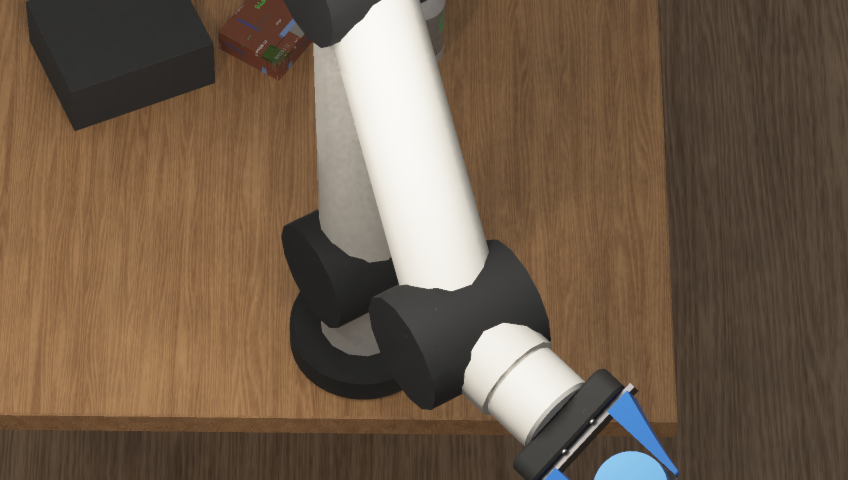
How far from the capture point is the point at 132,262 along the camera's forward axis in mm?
3605

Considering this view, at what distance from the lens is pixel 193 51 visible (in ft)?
12.057

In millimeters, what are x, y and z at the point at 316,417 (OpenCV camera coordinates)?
(-102, 169, 3510)

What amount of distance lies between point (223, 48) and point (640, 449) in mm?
909

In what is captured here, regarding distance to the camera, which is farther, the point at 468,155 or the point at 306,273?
the point at 468,155

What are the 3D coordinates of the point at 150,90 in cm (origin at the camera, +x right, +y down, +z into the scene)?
(-27.3, -14.9, 369.5)

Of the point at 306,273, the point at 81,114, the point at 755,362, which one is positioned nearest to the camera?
the point at 306,273

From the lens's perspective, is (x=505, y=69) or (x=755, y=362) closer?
(x=505, y=69)

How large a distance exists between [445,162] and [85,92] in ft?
2.190

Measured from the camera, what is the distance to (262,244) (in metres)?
3.621

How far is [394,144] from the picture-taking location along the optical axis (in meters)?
3.081

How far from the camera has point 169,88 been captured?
12.159 ft

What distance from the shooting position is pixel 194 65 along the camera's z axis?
369.4 cm

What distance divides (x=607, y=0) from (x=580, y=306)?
1.251 feet

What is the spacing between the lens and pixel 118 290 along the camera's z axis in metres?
3.586

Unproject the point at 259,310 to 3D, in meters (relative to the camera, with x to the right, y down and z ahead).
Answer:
(-0.159, 0.068, 3.577)

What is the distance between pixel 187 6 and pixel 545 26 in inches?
14.57

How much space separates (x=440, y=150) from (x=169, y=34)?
666 mm

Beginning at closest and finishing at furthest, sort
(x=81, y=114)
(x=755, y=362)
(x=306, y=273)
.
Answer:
1. (x=306, y=273)
2. (x=81, y=114)
3. (x=755, y=362)

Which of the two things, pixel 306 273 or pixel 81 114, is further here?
pixel 81 114

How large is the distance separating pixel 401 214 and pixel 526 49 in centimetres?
70.8

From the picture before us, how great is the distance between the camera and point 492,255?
3114 millimetres

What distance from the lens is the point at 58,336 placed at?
355.4 cm
